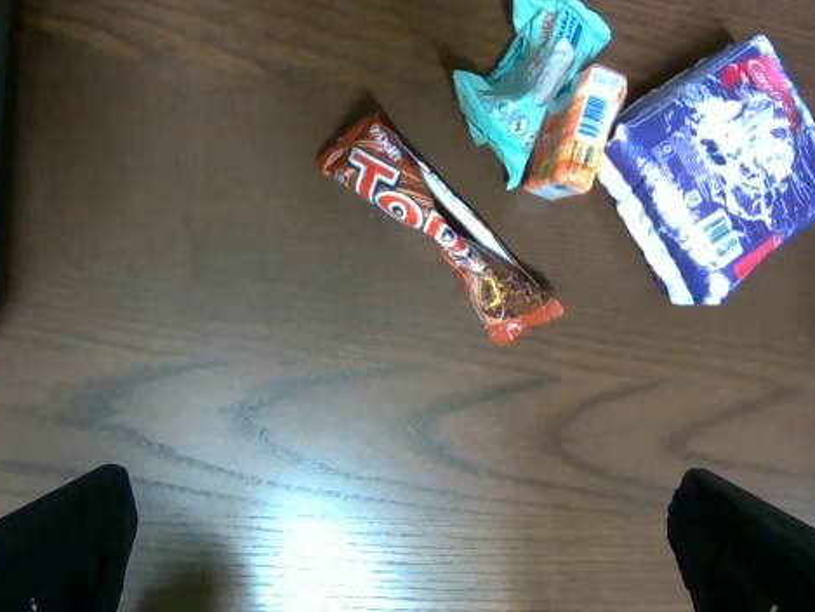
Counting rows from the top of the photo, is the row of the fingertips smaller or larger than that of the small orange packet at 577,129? larger
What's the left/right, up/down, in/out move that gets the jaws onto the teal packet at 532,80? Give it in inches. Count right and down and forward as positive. (3.2, -1.6, 11.4)
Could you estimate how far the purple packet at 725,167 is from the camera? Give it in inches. 13.1
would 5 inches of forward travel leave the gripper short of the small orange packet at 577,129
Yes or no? yes
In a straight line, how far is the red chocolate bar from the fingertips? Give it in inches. 10.4
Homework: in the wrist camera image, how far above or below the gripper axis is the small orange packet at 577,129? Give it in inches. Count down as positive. -0.7
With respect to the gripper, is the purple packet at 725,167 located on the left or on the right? right
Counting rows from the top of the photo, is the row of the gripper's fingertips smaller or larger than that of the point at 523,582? smaller
